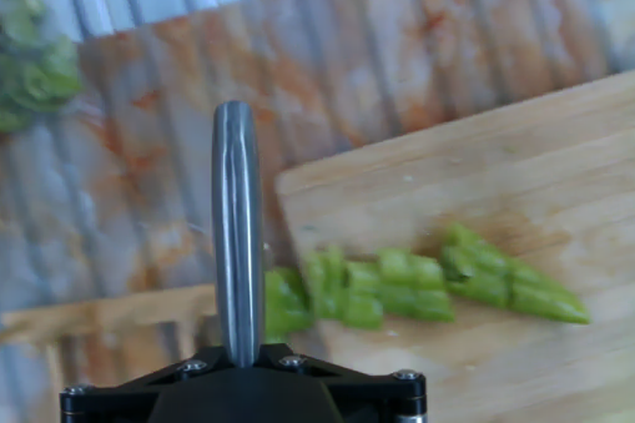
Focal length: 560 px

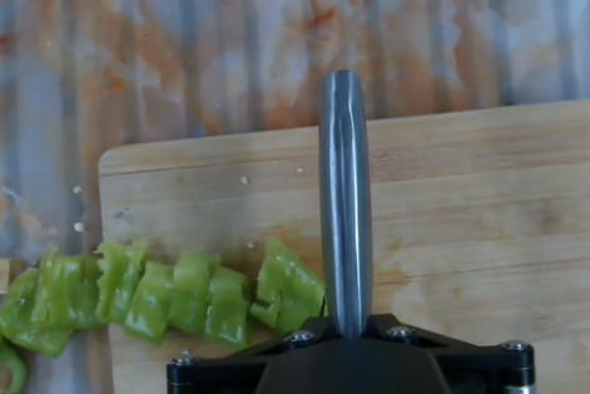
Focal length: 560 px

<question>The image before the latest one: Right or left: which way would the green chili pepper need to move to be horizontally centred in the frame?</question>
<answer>Left.</answer>
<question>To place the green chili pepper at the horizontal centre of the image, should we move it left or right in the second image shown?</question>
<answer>Right.</answer>
